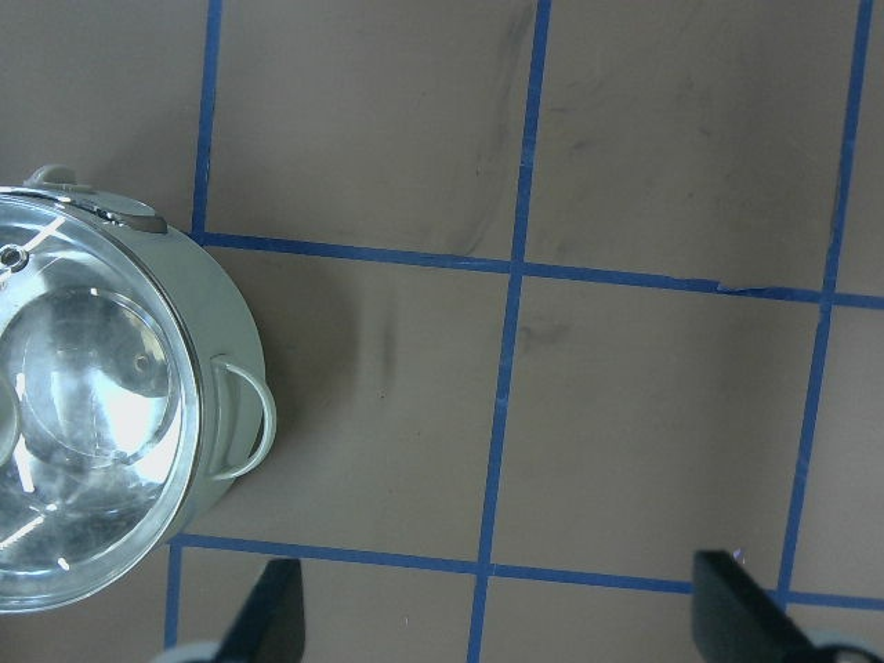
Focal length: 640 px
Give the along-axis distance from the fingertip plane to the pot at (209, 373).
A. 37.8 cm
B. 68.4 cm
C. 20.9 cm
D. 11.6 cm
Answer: C
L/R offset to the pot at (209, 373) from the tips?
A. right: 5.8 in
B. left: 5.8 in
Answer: B
